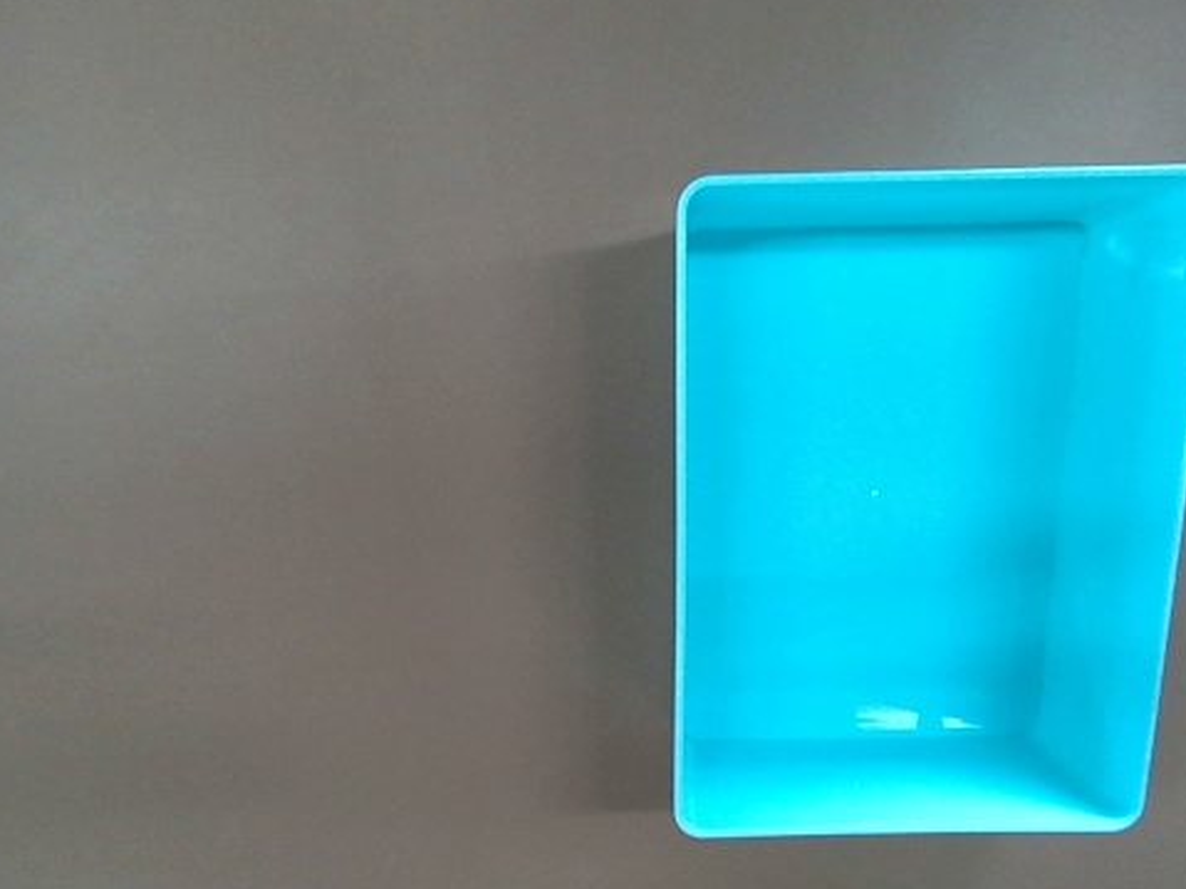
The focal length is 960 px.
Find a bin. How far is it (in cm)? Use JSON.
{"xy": [880, 479], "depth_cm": 55.2}
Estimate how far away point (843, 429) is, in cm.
54.6
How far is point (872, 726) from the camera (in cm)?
59.0
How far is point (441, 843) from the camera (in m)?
0.616
